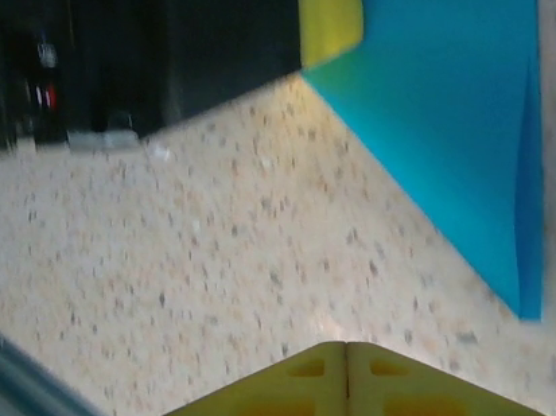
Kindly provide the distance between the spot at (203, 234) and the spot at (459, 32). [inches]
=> 4.6 in.
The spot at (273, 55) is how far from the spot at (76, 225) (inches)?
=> 6.5 in.
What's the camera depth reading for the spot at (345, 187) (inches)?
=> 6.5 in.
